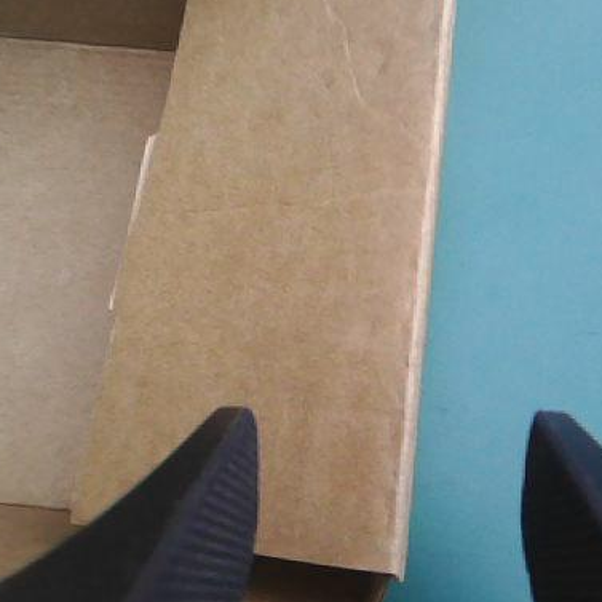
Straight-line range from the fingertips to the box at (x=272, y=272): 94 mm.
